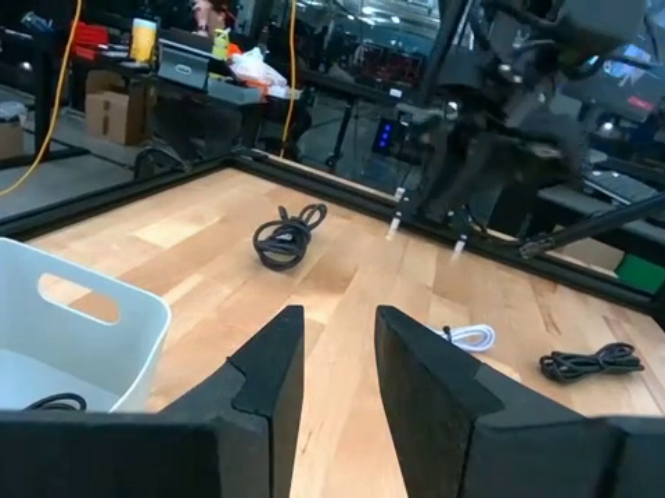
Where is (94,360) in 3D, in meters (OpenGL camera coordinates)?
(-0.154, -0.072, -0.277)

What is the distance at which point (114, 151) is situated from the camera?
103.99 inches

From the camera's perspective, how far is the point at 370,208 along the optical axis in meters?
0.735

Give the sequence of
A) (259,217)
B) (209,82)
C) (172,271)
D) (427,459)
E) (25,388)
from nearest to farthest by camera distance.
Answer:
(427,459), (25,388), (172,271), (259,217), (209,82)

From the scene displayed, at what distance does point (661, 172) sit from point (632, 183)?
2.501 meters

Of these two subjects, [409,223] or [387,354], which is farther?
[409,223]

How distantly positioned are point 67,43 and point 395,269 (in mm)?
1848

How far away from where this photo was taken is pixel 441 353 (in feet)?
0.256

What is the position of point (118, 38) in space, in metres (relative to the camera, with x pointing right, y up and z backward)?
(-0.976, 0.965, -1.963)

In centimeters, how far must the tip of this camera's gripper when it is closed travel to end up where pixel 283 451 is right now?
4.1

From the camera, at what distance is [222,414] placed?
57 millimetres

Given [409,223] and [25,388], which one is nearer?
[25,388]

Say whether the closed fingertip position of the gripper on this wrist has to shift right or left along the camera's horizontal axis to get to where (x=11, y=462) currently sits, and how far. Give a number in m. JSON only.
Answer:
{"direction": "left", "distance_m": 0.027}

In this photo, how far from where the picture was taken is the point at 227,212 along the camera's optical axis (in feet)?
1.934

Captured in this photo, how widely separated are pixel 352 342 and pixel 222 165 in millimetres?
456

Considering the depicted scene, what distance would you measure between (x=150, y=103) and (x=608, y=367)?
9.529 ft

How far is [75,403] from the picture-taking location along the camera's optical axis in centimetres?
26.4

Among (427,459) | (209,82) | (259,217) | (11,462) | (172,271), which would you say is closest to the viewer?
(11,462)

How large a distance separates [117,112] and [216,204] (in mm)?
2469

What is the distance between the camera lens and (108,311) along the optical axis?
0.345m

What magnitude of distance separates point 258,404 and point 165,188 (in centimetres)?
59.2

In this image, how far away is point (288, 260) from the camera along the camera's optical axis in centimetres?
49.7

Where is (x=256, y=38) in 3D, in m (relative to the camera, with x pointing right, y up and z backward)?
(-0.451, 1.254, -2.631)

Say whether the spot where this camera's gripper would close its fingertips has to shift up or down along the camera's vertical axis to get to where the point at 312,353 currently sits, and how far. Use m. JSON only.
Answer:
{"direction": "down", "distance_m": 0.069}

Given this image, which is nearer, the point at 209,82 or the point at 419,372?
the point at 419,372

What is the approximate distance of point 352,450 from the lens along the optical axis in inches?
11.89

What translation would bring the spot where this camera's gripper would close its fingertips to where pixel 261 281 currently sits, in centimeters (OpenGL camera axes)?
(-7.5, -1.4, -34.9)
